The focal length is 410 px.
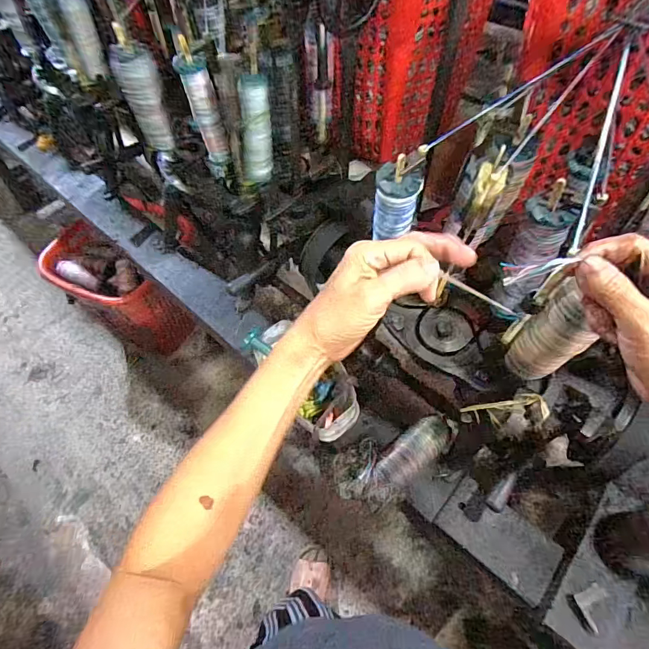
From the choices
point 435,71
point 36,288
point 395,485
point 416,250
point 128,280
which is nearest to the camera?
point 416,250

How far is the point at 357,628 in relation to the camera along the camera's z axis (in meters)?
0.410

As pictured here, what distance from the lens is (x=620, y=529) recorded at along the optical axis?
51.1 cm

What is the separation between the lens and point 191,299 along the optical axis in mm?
767

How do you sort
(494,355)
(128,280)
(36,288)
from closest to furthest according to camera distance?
(494,355) < (128,280) < (36,288)

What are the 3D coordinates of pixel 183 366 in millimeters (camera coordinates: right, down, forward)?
(-475, 141, 1376)

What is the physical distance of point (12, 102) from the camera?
42.31 inches

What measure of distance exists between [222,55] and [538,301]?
466mm

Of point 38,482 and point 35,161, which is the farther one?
point 38,482

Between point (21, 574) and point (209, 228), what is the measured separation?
1.073 meters

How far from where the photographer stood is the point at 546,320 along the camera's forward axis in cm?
38.0

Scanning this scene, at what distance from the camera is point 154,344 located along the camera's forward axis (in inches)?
50.88

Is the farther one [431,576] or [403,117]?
[431,576]

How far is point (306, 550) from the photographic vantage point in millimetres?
1106

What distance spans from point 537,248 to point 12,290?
69.20 inches

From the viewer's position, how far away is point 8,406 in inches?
51.97

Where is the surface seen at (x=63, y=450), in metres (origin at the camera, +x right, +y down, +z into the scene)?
(-0.794, 0.383, 1.248)

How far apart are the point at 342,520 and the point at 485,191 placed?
1006 mm

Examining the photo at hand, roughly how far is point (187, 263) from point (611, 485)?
786 mm

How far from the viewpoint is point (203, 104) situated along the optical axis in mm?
577

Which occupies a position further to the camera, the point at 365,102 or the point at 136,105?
the point at 365,102

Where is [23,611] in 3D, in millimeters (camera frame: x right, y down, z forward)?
(-757, 724, 1033)

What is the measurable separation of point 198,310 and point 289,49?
44.7 cm
